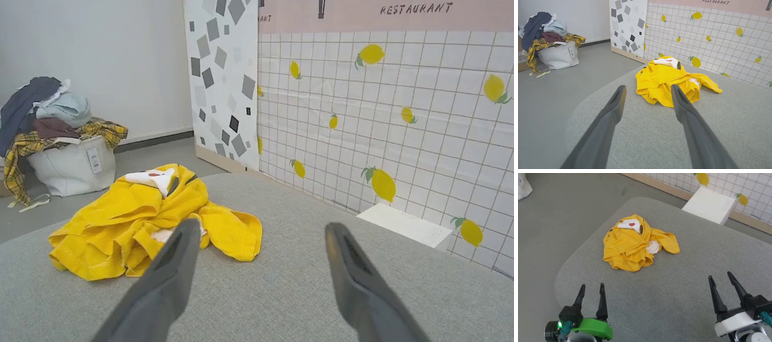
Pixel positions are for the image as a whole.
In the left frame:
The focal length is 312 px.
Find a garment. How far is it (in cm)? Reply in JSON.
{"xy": [130, 227], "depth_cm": 33.5}
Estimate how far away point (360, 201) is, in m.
1.005
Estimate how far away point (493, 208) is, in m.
0.721
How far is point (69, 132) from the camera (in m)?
1.244
